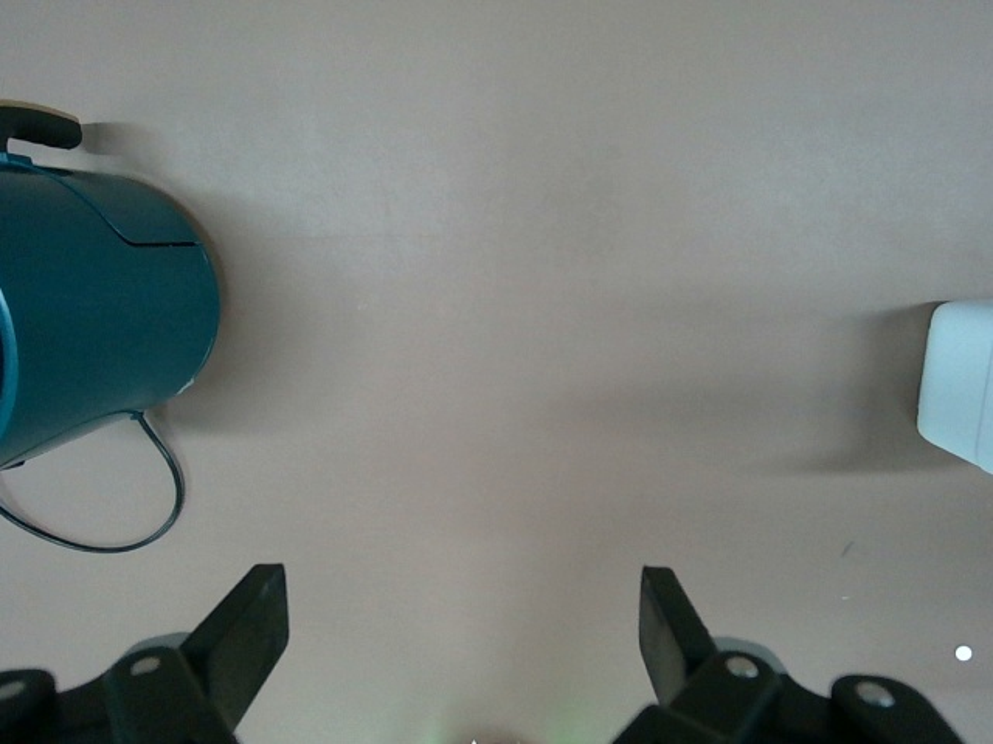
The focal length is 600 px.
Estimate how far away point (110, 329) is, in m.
0.441
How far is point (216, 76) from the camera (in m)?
0.558
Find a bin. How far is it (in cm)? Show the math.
Position in the image: (959, 385)
Edges: (954, 301), (954, 454)
Size in pixels = 454 - 301 = 153 px
Actual size ≈ 14.2 cm
Depth = focal length · actual size / size in pixels = 600 · 14.2 / 153 = 55.7 cm
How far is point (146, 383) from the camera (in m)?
0.511
